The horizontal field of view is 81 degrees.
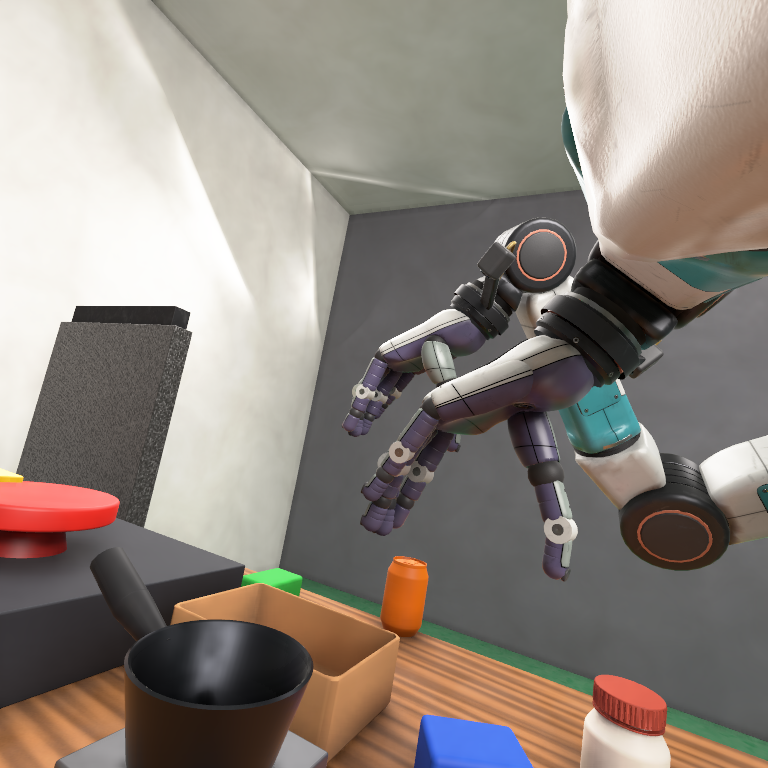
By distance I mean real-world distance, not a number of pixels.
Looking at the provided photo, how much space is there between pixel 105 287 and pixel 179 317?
37.66 inches

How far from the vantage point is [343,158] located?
315.0 centimetres

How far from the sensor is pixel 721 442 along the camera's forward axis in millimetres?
2395

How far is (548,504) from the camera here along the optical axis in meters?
0.277

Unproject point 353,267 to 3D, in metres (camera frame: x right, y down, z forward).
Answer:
(-0.257, -0.980, 3.752)

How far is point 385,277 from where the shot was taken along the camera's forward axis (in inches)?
141.23

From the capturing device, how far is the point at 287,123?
289.8 cm

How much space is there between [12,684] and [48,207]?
2170 millimetres

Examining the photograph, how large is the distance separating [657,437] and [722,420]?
12.67 inches

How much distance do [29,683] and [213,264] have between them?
8.601 feet

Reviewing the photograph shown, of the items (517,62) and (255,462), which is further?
(255,462)

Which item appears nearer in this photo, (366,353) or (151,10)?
(151,10)

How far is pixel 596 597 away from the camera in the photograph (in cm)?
249.2

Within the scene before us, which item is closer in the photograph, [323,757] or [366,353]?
[323,757]

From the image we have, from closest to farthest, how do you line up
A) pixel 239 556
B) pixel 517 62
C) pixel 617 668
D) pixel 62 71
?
pixel 62 71, pixel 517 62, pixel 617 668, pixel 239 556

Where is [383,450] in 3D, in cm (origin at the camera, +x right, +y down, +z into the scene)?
(-0.4, 48.6, 326.4)

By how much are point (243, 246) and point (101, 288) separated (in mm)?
968

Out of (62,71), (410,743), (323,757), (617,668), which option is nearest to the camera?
(323,757)

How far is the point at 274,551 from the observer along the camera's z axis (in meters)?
3.378

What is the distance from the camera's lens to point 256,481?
314.3 centimetres

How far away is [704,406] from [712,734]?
1.567 metres

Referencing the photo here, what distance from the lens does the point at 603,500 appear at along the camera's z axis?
8.461 ft

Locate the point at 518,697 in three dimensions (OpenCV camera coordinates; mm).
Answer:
(142, 331, 472)
